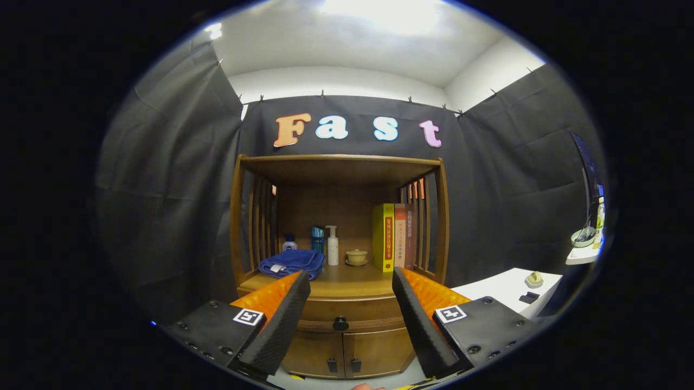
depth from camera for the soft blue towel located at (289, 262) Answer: 0.524 m
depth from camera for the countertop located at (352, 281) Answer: 0.511 m
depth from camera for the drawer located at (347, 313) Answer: 0.370 m
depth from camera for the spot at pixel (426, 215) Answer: 0.560 m
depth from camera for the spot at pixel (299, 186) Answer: 0.788 m
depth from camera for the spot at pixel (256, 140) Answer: 1.346 m
